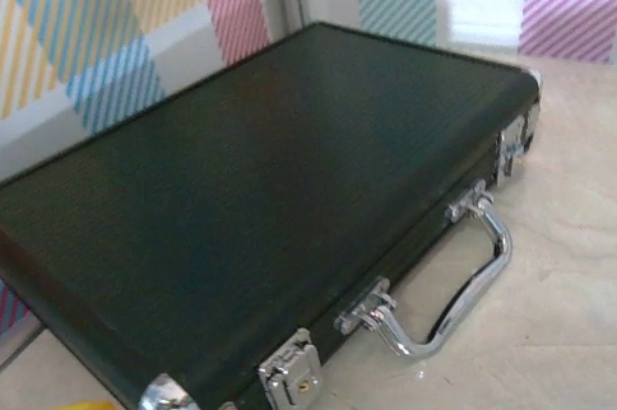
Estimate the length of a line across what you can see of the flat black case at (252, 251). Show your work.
Actual span ~ 29.4 cm
Edges: (66, 347), (540, 105)
Span in the image = sqrt((540 - 66)**2 + (347 - 105)**2) = 532 px
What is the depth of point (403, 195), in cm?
24.8
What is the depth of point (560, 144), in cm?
37.3
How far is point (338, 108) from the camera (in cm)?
30.5
